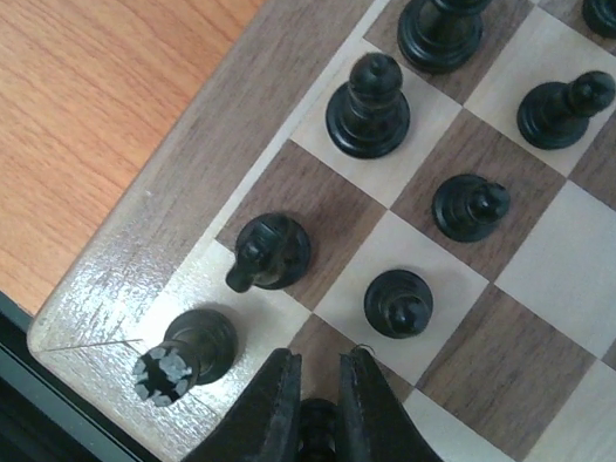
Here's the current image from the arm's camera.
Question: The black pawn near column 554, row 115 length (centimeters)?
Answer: I'd say 2.2 centimeters.

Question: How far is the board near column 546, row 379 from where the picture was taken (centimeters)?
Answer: Close to 10.6 centimeters.

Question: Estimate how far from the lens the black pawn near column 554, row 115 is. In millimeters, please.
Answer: The depth is 98 millimeters.

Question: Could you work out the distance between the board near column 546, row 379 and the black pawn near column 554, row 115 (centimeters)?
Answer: My estimate is 6.0 centimeters.

